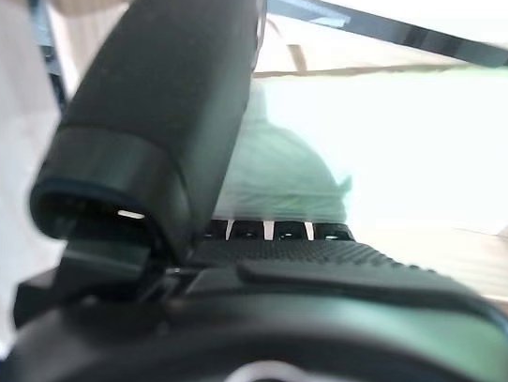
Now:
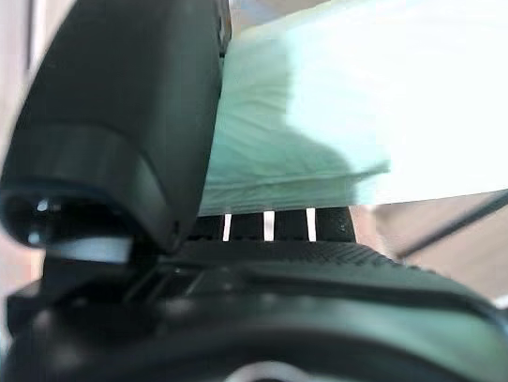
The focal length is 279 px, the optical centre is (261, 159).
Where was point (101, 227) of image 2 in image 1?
on the gripper
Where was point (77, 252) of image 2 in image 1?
moved
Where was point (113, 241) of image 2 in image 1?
moved
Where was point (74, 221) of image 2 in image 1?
on the gripper
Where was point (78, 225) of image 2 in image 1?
on the gripper
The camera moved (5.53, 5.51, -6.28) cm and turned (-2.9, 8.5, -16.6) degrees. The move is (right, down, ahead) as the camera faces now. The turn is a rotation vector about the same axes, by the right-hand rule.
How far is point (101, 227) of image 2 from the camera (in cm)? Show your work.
In image 1: it moves with the camera, so can't triangulate
Depth ≈ 5.3 cm
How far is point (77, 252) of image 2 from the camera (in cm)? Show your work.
In image 1: it moved, so can't triangulate
Depth ≈ 5.5 cm
